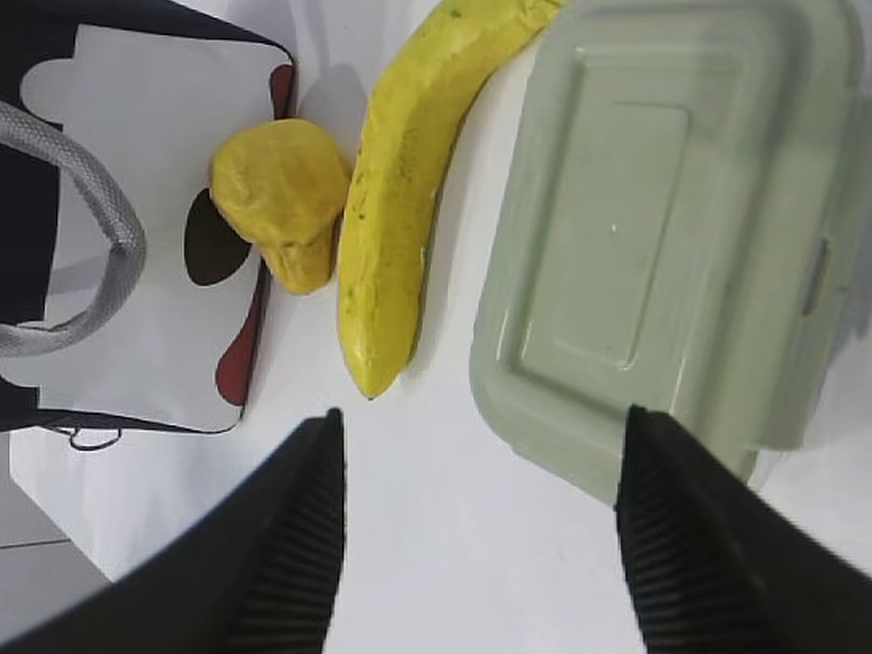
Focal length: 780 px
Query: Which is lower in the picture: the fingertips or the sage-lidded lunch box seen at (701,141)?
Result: The fingertips
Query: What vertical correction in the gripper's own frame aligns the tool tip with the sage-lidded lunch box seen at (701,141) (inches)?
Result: Up 1.1 in
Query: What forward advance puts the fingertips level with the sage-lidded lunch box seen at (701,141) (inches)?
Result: Around 3.8 in
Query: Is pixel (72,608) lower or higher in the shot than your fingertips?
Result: Lower
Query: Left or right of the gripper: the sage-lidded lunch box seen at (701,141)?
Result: Right
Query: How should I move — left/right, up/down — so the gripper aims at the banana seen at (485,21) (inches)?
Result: Right 0.3 in; up 1.8 in
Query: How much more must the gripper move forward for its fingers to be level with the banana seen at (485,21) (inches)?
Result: Around 9.1 in
